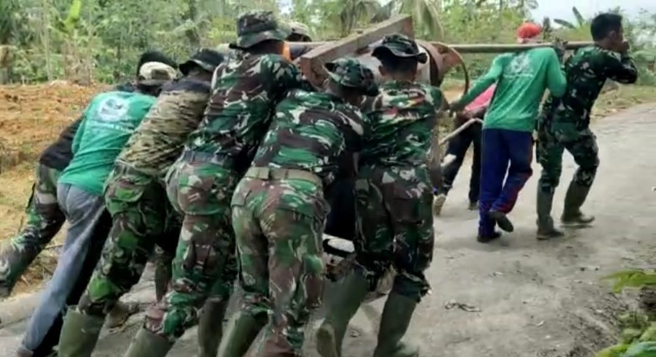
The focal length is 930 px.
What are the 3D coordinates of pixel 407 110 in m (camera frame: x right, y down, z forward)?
(0.43, -0.37, 5.03)

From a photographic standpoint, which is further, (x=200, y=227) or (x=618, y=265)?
(x=618, y=265)

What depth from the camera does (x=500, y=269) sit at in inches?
265

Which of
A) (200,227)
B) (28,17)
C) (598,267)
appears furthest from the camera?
(28,17)

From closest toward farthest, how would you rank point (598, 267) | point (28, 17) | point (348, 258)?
point (348, 258), point (598, 267), point (28, 17)

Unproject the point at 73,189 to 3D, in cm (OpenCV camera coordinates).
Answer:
(-143, 6, 525)

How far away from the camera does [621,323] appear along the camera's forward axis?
18.9 feet

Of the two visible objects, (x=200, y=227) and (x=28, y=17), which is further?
(x=28, y=17)

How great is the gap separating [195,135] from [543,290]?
108 inches

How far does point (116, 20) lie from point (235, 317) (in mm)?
17272

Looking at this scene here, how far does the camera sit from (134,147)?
5008 mm

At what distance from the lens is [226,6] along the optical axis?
24.5m

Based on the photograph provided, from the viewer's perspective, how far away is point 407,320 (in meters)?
5.06

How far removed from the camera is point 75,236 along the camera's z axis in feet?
17.5

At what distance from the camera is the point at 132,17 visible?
21.0 metres

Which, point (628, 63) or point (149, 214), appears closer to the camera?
point (149, 214)

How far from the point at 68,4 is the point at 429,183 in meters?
18.0

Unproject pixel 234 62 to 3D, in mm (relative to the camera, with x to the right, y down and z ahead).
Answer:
(-475, -592, 4750)

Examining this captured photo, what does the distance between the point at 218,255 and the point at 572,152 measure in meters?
3.68

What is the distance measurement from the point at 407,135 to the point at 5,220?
20.4ft

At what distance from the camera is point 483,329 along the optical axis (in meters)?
5.61

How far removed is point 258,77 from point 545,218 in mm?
3553

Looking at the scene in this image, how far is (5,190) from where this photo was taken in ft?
37.9
